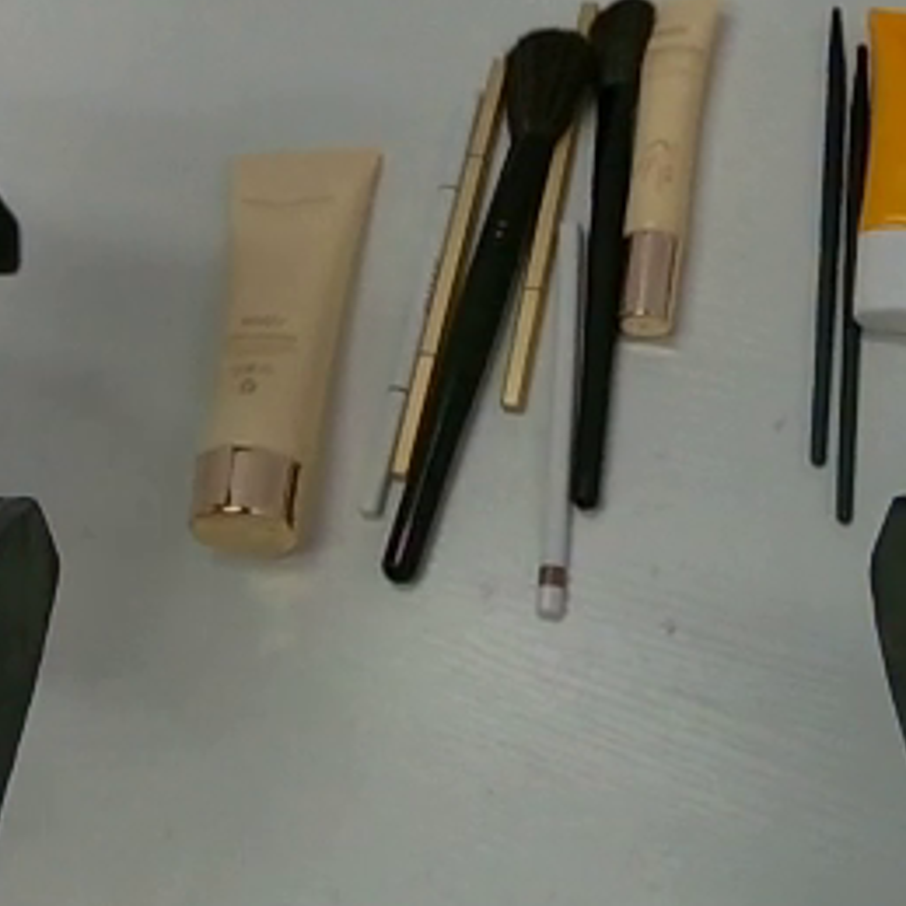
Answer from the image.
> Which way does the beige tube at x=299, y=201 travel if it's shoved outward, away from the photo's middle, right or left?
Left
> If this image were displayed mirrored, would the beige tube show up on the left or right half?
Right
